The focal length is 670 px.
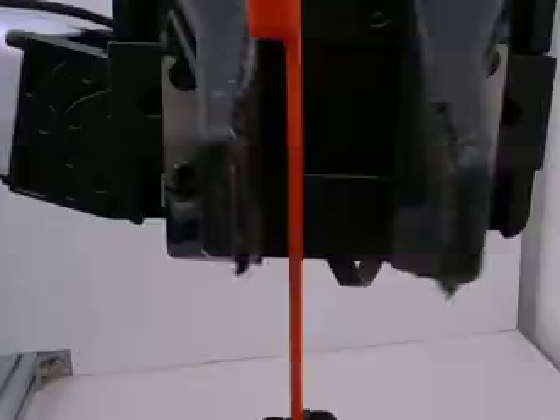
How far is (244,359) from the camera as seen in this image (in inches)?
35.24

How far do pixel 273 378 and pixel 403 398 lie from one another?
166 mm

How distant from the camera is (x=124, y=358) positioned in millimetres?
878

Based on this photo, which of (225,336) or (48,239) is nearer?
(48,239)

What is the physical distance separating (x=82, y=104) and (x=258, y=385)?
25.91 inches

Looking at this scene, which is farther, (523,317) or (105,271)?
(523,317)

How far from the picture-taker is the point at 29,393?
2.689ft

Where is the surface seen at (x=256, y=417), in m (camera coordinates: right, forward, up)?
(-0.027, 0.764, -0.238)

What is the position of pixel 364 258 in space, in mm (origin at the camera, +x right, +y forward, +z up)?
(20, 154, -11)

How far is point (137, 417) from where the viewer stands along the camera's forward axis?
0.78m

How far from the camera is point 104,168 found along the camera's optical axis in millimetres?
229

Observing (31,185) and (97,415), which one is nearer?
(31,185)

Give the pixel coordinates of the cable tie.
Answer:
(293, 215)

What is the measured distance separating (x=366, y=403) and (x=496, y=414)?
0.488 feet

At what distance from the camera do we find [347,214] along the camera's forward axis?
150mm

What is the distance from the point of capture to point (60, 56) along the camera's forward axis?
0.740 ft

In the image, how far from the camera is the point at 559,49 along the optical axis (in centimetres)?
82.1

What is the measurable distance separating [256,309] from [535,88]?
74.1 centimetres
